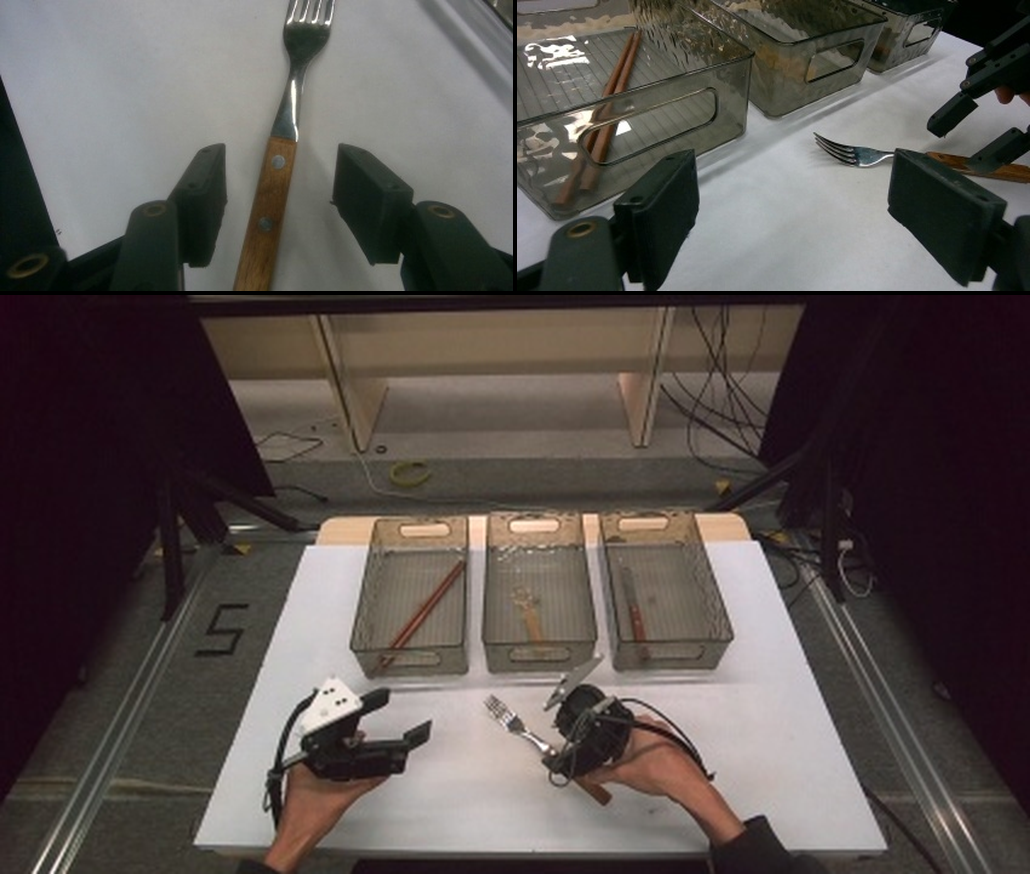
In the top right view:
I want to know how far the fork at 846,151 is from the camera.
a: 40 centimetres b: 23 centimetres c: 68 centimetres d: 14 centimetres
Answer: b
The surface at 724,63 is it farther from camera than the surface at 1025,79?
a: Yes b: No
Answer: b
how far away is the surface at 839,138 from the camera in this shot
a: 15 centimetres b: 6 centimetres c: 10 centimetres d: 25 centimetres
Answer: d
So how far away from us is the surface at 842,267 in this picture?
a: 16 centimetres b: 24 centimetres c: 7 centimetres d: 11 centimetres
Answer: a
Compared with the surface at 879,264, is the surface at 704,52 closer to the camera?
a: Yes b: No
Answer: b
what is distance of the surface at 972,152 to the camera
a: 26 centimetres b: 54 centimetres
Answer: a
